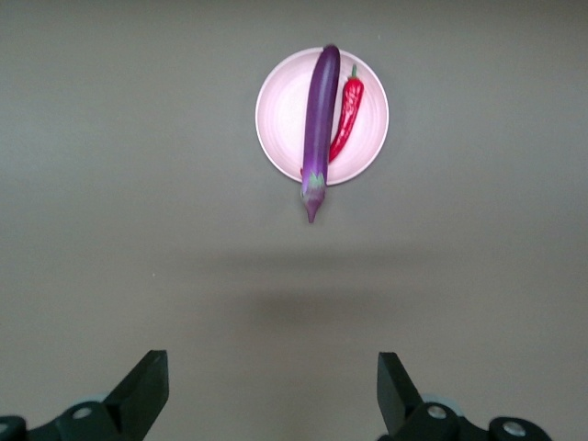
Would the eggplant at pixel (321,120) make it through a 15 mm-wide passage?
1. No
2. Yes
1. No

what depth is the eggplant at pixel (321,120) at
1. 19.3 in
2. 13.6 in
1. 19.3 in

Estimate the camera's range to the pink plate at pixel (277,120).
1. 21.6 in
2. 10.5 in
1. 21.6 in

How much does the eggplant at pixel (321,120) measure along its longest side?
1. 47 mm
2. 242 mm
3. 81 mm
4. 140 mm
2. 242 mm

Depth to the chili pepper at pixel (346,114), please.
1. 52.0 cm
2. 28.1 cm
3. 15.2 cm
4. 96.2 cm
1. 52.0 cm

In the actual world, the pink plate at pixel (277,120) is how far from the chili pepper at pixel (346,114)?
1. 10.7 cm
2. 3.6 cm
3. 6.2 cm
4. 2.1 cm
1. 10.7 cm

